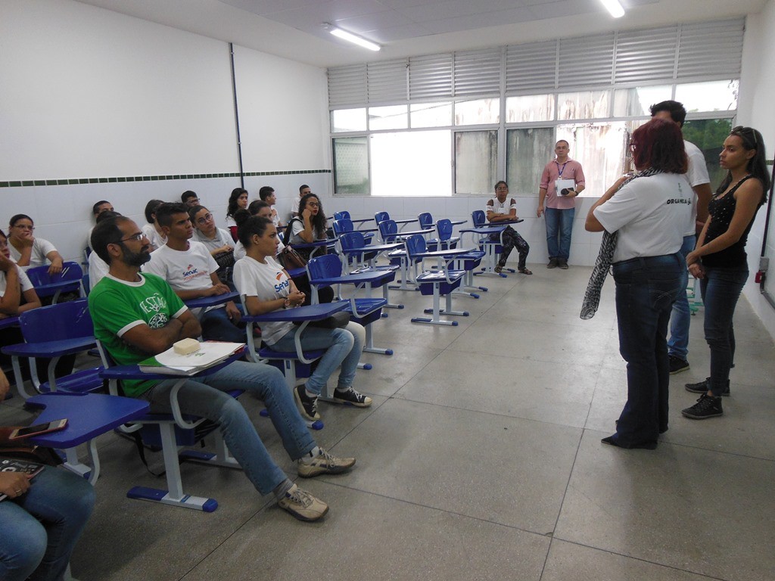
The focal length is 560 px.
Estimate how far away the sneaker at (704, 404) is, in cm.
325.2
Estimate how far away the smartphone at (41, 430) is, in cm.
168.8
